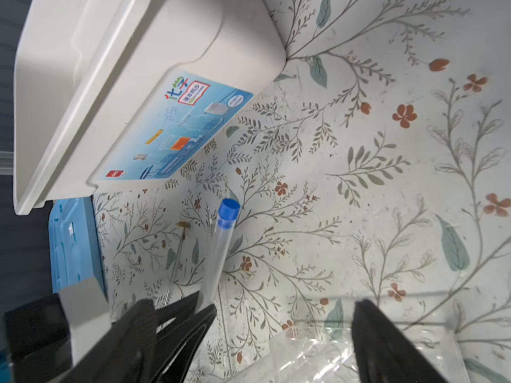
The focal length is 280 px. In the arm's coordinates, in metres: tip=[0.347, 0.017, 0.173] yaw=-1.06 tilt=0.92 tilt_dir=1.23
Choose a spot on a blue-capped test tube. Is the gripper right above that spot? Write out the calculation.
Blue-capped test tube: pixel (228, 207)
Where the gripper would land: (389, 255)
Gap right in the image ~ -0.090 m
Gap up in the image ~ 0.034 m
Image right, in the arm's axes = (cos(yaw), sin(yaw)) = (cos(-1.06), sin(-1.06)) = (0.489, -0.872)
Image up, in the arm's axes = (-sin(yaw), cos(yaw)) = (0.872, 0.489)
Move = gap right * image right + gap up * image up = -0.090 * (0.489, -0.872) + 0.034 * (0.872, 0.489) = (-0.014, 0.095) m
Target = tip + move = (0.347, 0.017) + (-0.014, 0.095) = (0.333, 0.112) m
Length of the move = sqrt((-0.014)**2 + 0.095**2) = 0.096 m
Lined up (within 0.02 m)? 0.096 >= 0.02, so no
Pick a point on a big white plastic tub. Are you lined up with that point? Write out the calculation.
Big white plastic tub: pixel (150, 48)
Where the gripper would land: (389, 255)
Gap right in the image ~ -0.102 m
Gap up in the image ~ 0.135 m
Image right, in the arm's axes = (cos(yaw), sin(yaw)) = (cos(-1.06), sin(-1.06)) = (0.489, -0.872)
Image up, in the arm's axes = (-sin(yaw), cos(yaw)) = (0.872, 0.489)
Move = gap right * image right + gap up * image up = -0.102 * (0.489, -0.872) + 0.135 * (0.872, 0.489) = (0.068, 0.155) m
Target = tip + move = (0.347, 0.017) + (0.068, 0.155) = (0.415, 0.172) m
Length of the move = sqrt(0.068**2 + 0.155**2) = 0.169 m
Lined up (within 0.02 m)? 0.169 >= 0.02, so no
